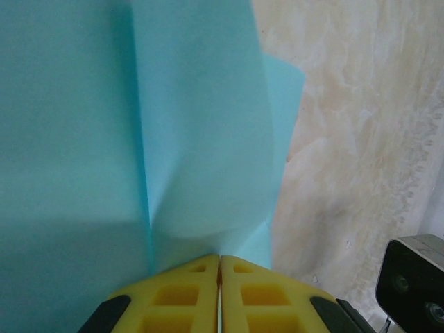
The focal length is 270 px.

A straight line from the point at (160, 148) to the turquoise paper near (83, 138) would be 18 mm long.
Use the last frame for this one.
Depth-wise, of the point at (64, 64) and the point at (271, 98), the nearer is the point at (64, 64).
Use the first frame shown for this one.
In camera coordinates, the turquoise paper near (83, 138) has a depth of 55 mm.
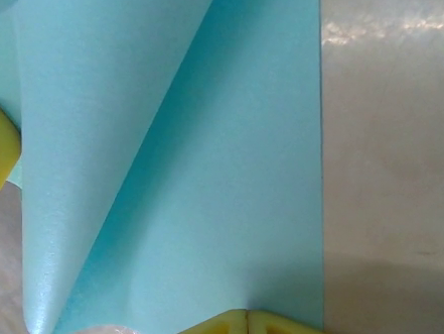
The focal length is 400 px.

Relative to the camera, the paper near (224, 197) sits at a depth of 85 mm.
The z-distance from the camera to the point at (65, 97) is 70 mm.
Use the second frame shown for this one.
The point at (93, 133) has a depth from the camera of 74 mm.
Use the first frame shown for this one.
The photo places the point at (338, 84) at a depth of 128 mm.
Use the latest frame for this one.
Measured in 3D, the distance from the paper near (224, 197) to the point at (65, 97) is 36 mm.
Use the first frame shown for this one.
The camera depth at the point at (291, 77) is 100 mm.
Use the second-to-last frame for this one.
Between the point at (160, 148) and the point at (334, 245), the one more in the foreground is the point at (160, 148).
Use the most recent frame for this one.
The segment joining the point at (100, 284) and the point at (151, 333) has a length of 22 mm.
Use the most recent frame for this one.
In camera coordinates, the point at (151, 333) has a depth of 124 mm.
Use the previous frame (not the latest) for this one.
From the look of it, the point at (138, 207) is 68 mm from the camera.
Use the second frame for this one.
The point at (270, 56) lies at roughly 68 mm from the camera.
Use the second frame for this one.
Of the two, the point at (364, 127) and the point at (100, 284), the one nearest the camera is the point at (364, 127).
